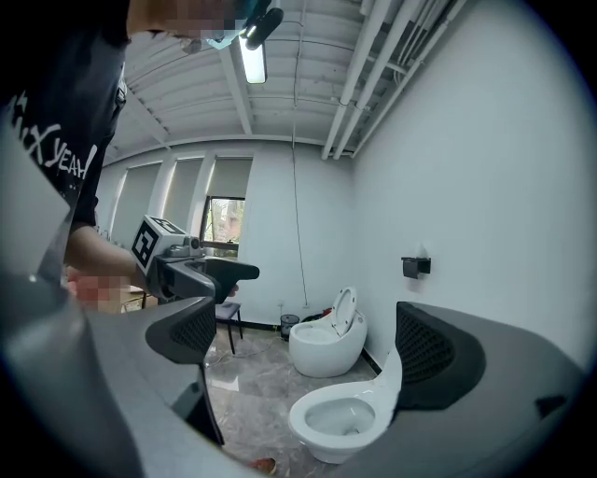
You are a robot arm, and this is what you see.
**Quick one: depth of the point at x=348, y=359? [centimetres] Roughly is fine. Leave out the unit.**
89

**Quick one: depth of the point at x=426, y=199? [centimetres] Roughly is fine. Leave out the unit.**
76

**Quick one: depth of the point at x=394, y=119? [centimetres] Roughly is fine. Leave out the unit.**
103

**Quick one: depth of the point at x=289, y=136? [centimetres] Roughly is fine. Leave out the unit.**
189

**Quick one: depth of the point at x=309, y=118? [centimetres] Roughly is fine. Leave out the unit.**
170

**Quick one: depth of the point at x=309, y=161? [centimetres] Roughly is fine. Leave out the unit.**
207

